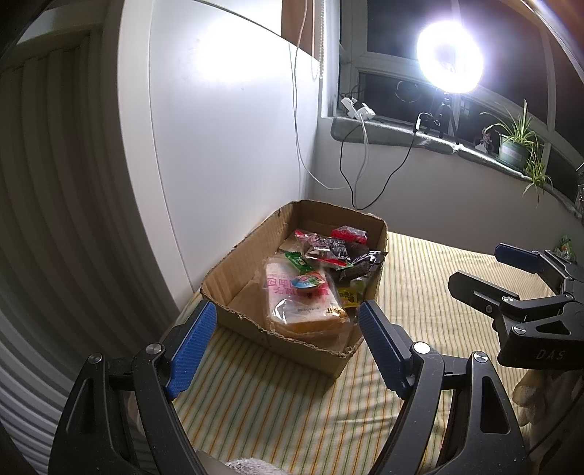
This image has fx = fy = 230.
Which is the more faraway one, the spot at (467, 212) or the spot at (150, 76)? The spot at (467, 212)
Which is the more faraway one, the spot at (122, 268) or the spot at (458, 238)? The spot at (458, 238)
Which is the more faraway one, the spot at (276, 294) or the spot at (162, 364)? The spot at (276, 294)
